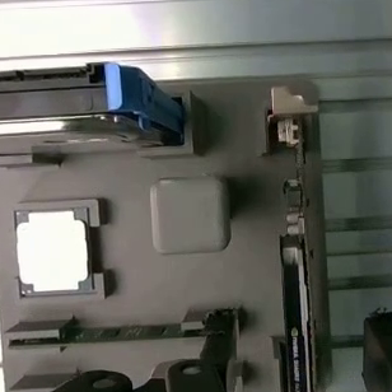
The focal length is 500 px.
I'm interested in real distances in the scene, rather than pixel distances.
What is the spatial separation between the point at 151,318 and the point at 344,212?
14.6cm

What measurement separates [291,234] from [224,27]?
15.3cm

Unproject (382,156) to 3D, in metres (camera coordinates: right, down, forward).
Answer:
(0.124, -0.027, 0.320)

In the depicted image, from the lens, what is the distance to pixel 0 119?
19.2cm

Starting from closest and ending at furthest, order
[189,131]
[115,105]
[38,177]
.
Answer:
[115,105]
[189,131]
[38,177]

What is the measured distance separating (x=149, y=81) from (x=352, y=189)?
0.569 ft

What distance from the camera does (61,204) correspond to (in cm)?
33.5

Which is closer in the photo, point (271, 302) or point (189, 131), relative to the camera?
point (189, 131)

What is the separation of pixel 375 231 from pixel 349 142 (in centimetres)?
6.3

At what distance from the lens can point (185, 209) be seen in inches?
7.59

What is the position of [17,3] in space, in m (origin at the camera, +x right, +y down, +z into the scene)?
(-0.119, -0.130, 0.353)

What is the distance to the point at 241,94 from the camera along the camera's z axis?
32.8 centimetres

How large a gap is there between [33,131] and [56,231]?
14.8 cm

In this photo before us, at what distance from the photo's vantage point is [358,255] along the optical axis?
327 mm

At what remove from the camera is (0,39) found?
0.36 meters

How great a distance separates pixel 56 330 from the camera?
0.32 m

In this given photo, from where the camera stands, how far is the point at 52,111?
0.19 metres

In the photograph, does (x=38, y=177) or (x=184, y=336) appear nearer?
(x=184, y=336)

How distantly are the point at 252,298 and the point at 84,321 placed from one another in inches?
4.40

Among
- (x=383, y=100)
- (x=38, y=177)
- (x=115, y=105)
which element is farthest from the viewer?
(x=38, y=177)

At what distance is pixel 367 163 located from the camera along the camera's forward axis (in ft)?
1.06

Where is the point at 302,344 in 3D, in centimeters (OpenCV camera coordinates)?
(5.5, 7.6, 25.4)

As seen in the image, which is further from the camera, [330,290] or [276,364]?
[330,290]
